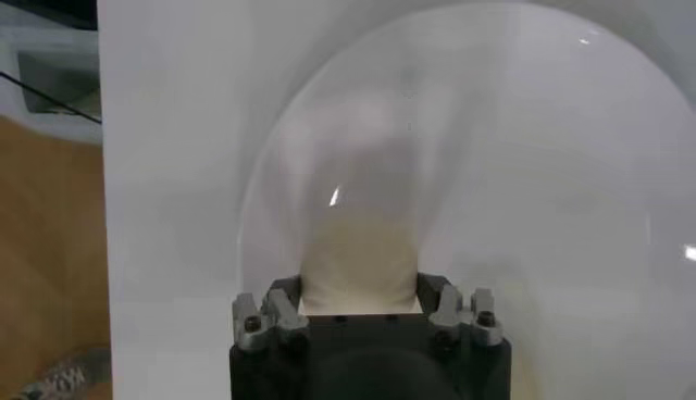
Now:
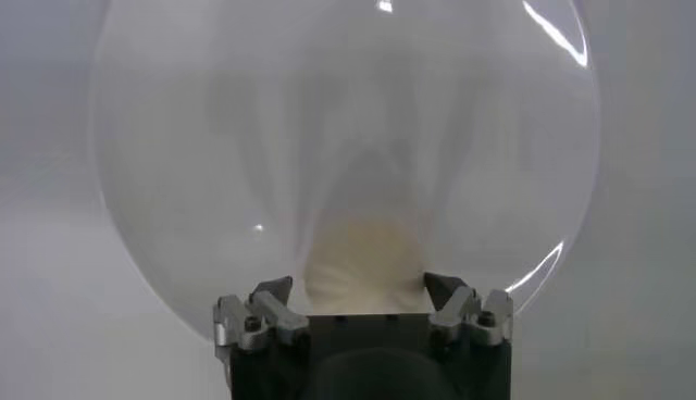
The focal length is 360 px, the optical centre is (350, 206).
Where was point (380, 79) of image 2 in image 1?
[490, 198]
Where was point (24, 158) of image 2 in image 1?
[173, 273]
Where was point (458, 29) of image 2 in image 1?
[569, 149]
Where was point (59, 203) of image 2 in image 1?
[199, 313]
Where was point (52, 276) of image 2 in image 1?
[191, 376]
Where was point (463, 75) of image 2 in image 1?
[574, 192]
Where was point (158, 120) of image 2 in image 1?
[290, 245]
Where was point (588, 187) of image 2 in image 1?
out of view
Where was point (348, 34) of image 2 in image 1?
[462, 158]
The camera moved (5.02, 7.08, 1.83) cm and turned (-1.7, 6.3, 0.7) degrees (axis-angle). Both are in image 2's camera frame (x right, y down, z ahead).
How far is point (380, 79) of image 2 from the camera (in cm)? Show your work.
Match in image 1: (490, 198)
Lens distortion: small
With the camera's turn undone = (490, 198) rotated by (1.7, -6.3, -0.7) degrees = (446, 186)
Parallax in y = 186 - 79 = 107 px
Pixels from centre = 186 - 206 = -20 px
Depth = (focal length × move down - pixels from centre × move ahead) / parallax = (360 × 7.08 - (-20) × 1.83) / 107 = (2548.8 - (-36.6)) / 107 = 2585.4 / 107 = 24.2 cm
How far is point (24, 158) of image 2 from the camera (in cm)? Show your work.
Match in image 1: (173, 273)
Lens distortion: small
With the camera's turn undone = (173, 273) rotated by (1.7, -6.3, -0.7) degrees = (123, 268)
Parallax in y = 268 - 158 = 110 px
Pixels from centre = 268 - 206 = 62 px
Depth = (focal length × move down - pixels from centre × move ahead) / parallax = (360 × 7.08 - 62 × 1.83) / 110 = (2548.8 - 113.46) / 110 = 2435.34 / 110 = 22.1 cm
